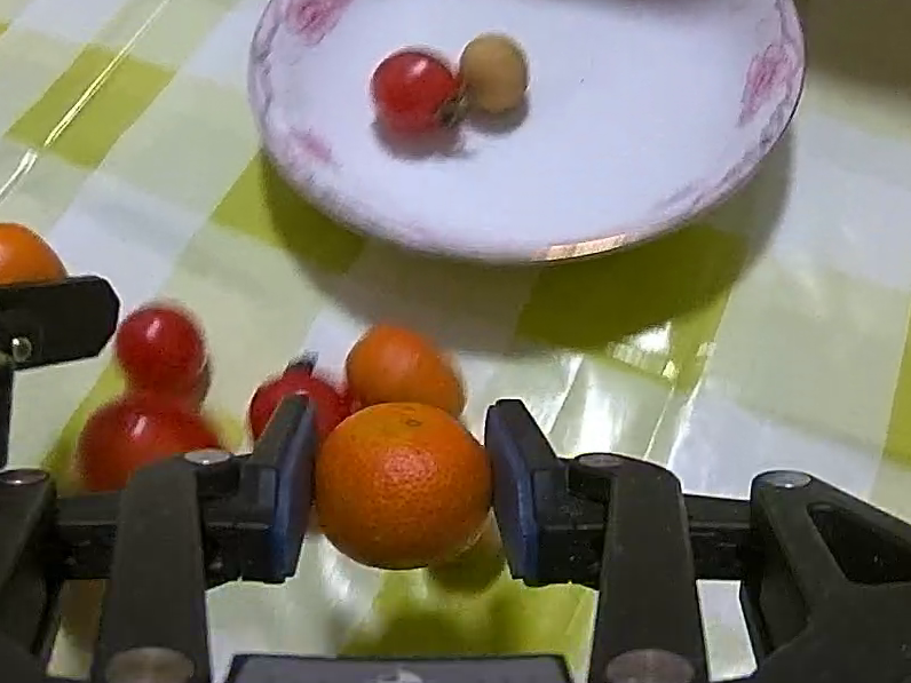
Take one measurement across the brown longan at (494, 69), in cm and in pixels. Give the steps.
Real span ≈ 2.8 cm
Endpoints: (494, 34), (494, 119)
Span in pixels = 119 - 34 = 85 px
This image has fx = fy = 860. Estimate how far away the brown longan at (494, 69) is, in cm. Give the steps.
Depth = focal length × real span / span in pixels = 860 × 2.8 / 85 = 28.3 cm
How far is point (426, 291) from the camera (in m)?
0.26
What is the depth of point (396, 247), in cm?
26.8
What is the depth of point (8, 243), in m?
0.17
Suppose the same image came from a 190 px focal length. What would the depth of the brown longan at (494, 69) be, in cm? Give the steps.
Depth = focal length × real span / span in pixels = 190 × 2.8 / 85 = 6.3 cm
